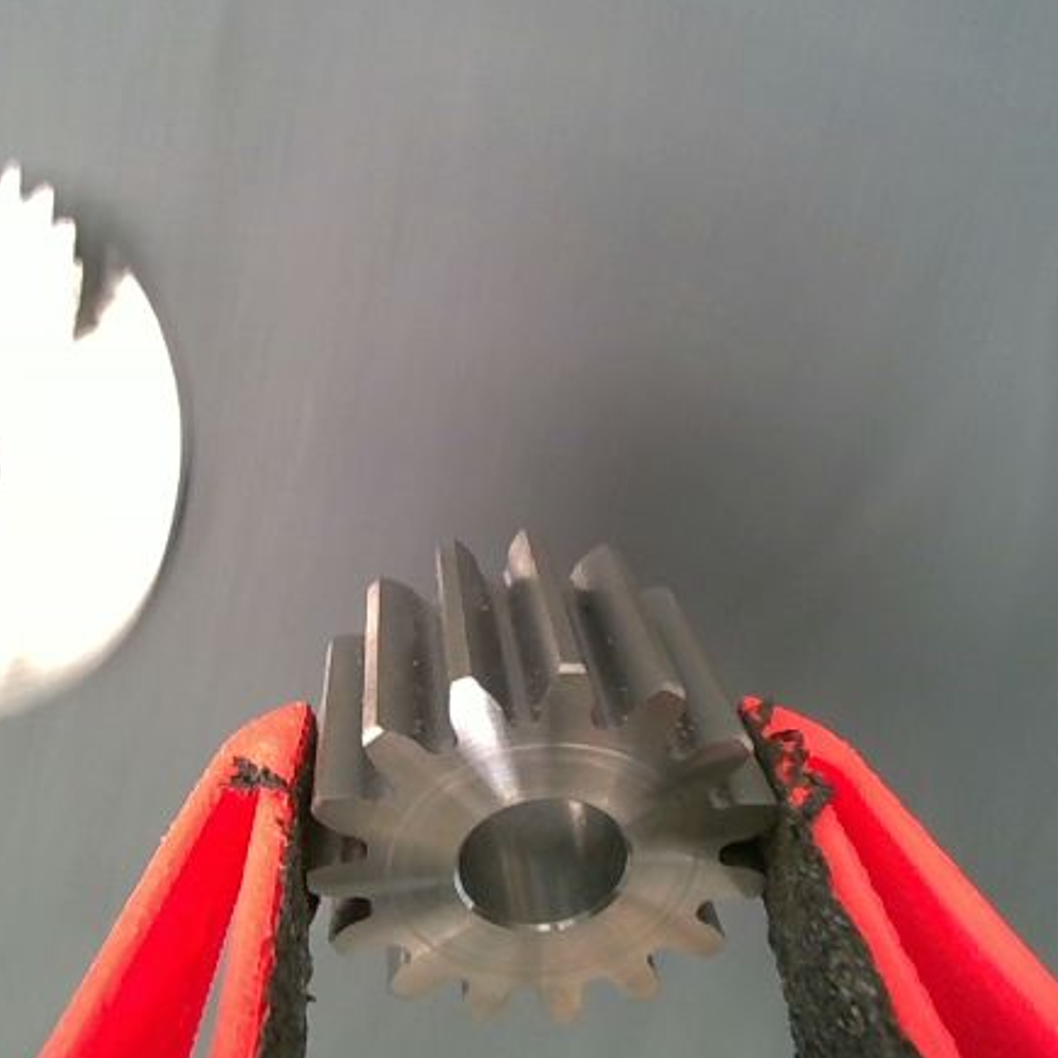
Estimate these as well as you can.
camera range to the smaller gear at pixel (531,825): 8.7 cm
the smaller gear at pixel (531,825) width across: 4.0 cm
